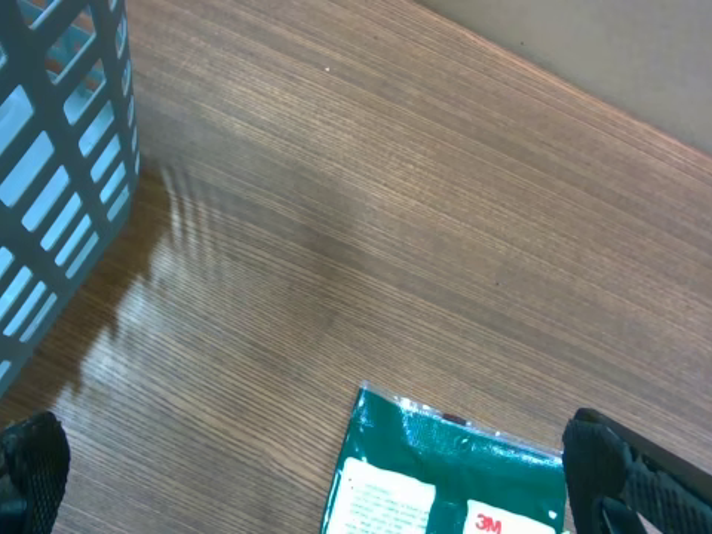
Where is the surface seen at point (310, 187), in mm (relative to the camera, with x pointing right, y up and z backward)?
(-33, 56, -340)

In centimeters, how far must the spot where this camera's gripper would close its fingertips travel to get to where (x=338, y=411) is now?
20.3

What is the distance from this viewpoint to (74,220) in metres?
0.208

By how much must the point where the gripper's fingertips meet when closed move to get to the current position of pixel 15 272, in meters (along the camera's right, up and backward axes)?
(-0.123, 0.032, -0.080)

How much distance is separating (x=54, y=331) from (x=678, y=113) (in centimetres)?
49.9

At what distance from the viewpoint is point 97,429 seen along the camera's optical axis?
0.257 meters

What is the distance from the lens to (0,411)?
248 mm

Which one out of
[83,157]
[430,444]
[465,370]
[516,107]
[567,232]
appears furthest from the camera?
[516,107]

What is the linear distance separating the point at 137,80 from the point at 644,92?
1.336 ft

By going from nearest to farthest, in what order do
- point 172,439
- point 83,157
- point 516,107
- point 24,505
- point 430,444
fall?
point 24,505 < point 83,157 < point 172,439 < point 430,444 < point 516,107

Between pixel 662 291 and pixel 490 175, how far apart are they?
154 mm

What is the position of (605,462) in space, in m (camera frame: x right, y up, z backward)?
(0.041, -0.032, -0.083)

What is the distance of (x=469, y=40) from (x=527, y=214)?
0.167 m

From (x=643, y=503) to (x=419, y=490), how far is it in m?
0.220

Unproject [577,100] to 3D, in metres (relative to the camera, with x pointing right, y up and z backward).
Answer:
(0.189, 0.143, -0.427)

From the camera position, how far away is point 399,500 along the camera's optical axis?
0.883 ft

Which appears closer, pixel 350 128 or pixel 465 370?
pixel 465 370

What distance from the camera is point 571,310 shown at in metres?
0.352

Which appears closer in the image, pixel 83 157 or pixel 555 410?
pixel 83 157

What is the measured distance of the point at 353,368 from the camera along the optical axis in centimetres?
30.2

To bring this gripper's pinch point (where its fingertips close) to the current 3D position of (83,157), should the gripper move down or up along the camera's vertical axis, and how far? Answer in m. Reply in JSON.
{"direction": "up", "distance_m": 0.079}

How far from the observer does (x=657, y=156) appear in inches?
16.66

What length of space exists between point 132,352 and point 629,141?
1.383ft

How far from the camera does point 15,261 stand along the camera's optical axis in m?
0.172

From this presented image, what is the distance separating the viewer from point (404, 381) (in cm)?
30.6

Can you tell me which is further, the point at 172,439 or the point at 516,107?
the point at 516,107

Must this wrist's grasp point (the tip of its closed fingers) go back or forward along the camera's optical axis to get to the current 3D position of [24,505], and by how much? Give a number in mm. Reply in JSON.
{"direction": "back", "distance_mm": 19}
